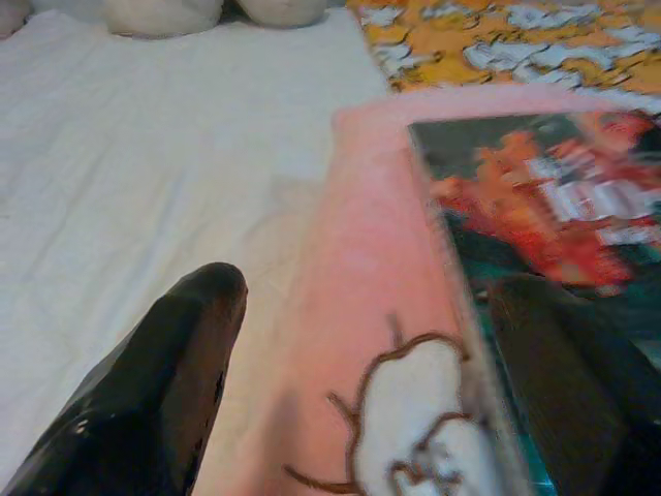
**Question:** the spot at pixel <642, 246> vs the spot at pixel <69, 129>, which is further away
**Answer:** spot at pixel <69, 129>

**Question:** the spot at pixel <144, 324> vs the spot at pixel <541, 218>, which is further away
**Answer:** spot at pixel <541, 218>

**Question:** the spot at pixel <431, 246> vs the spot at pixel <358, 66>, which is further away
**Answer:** spot at pixel <358, 66>

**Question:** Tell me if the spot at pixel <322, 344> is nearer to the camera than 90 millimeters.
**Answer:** no

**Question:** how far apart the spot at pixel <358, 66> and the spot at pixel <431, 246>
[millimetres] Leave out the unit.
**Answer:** 624

